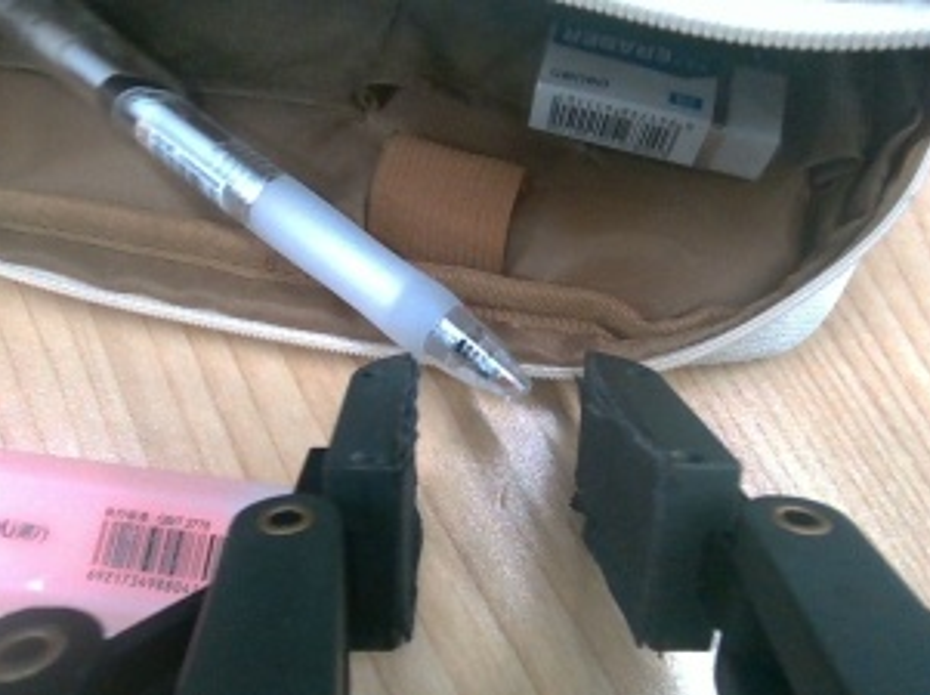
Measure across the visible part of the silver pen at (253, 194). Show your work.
Actual size ≈ 1.1 cm
Edge pixels: (236, 217), (274, 169)
Size in pixels = sqrt((274 - 236)^2 + (217 - 169)^2) = 61 px
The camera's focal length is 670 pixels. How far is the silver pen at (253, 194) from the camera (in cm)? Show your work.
Depth = focal length * actual size / size in pixels = 670 * 1.1 / 61 = 12.1 cm
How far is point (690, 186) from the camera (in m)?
0.124
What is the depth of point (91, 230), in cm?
13.0
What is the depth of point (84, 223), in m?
0.131
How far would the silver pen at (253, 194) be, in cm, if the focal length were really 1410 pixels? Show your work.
Depth = focal length * actual size / size in pixels = 1410 * 1.1 / 61 = 25.4 cm
